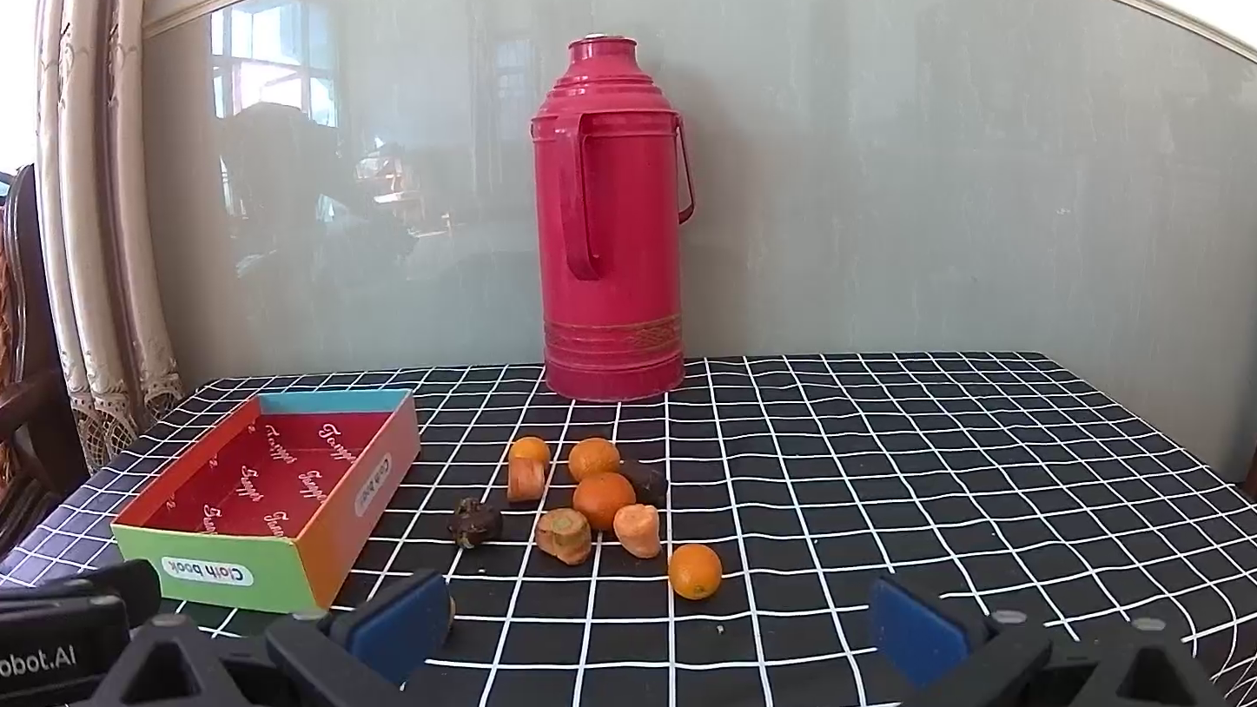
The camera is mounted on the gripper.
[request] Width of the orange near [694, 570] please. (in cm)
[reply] Approximately 3.0 cm.
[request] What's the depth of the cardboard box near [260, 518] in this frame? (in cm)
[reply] Its depth is about 42.4 cm.
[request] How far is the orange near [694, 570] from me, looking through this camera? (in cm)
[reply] Its depth is about 35.1 cm.
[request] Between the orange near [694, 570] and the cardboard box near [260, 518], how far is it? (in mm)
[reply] It's about 335 mm.
